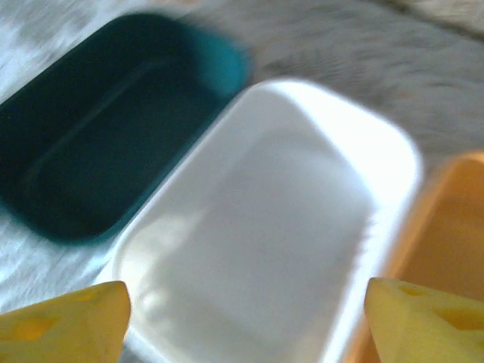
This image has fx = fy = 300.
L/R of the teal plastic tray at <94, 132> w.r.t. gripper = left
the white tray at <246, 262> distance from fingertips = 0.17 m
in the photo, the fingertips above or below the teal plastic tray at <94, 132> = below
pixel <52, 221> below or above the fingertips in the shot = above
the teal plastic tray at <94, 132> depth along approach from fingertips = 0.24 m
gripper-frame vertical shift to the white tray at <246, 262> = 0.10 m down
